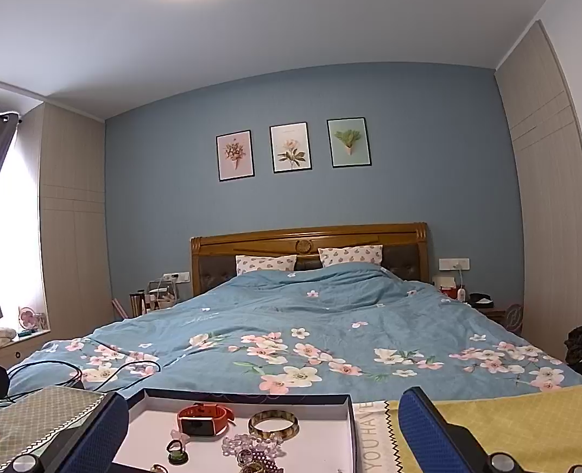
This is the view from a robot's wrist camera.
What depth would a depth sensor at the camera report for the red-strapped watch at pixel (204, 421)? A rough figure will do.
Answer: 0.3 meters.
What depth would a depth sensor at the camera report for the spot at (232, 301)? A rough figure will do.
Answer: 1.8 meters.
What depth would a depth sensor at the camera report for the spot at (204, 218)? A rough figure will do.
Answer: 2.7 meters.
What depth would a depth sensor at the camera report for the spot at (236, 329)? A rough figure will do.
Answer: 1.0 meters.
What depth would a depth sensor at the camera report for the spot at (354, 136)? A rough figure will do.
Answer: 2.5 meters.
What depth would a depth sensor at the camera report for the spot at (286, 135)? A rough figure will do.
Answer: 2.6 meters.
